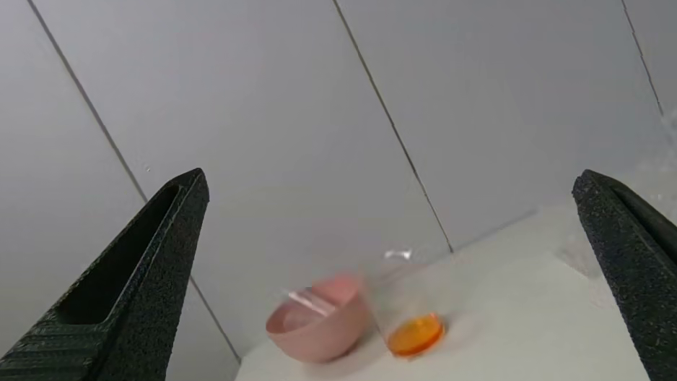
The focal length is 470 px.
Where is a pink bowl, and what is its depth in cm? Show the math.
Pixel: (315, 343)
Endpoints: (280, 349), (363, 298)
Span in the image = √((363 − 280)² + (349 − 298)²) = 97 px
True span ≈ 12.4 cm
Distance = focal length × true span / span in the image = 470 × 12.4 / 97 = 60.1 cm
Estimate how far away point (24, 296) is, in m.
0.767
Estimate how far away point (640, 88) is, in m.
0.730
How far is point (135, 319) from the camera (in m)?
0.080
